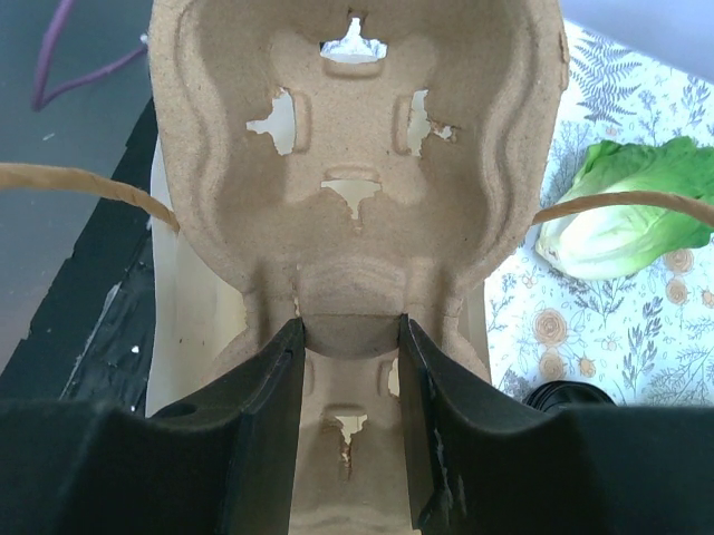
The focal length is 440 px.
Please compute the straight-line distance between the surface at (x=254, y=153) and the surface at (x=504, y=135). Use cm. Leave out the unit.

7.3

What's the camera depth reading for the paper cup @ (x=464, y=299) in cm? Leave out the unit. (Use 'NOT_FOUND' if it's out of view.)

NOT_FOUND

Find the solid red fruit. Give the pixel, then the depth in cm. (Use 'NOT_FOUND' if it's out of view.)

NOT_FOUND

closer one? the surface at (x=679, y=350) / the surface at (x=383, y=508)

surface at (x=383, y=508)

Estimate the camera's range to the held carrier @ (x=358, y=167). Use cm. Leave out the unit. (Use 'NOT_FOUND' if it's out of view.)

14.6

